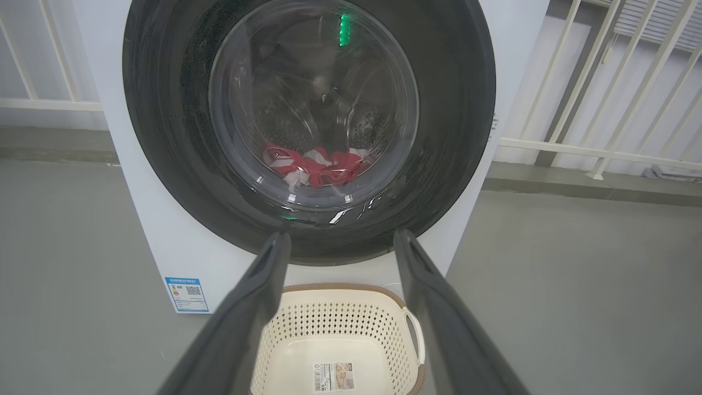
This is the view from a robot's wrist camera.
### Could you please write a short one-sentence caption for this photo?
A gripper reaches toward a basket in front of a washing machine with red and white fabric inside.

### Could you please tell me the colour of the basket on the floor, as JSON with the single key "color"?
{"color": "cream"}

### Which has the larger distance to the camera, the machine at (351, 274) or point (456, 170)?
The machine at (351, 274)

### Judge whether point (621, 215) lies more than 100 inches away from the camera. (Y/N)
N

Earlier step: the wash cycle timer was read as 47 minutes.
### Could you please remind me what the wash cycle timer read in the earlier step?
47 minutes

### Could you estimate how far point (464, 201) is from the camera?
19.5 inches

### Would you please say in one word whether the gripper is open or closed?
Open

